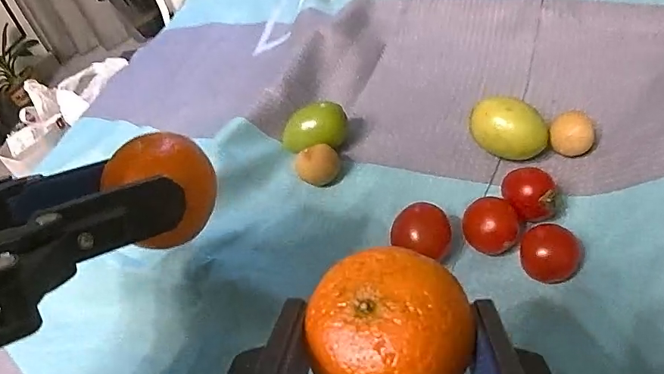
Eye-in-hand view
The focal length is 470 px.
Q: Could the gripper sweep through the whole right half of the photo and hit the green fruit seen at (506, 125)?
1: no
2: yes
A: 2
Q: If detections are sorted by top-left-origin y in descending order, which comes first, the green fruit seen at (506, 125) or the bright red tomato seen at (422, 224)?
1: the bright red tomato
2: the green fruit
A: 1
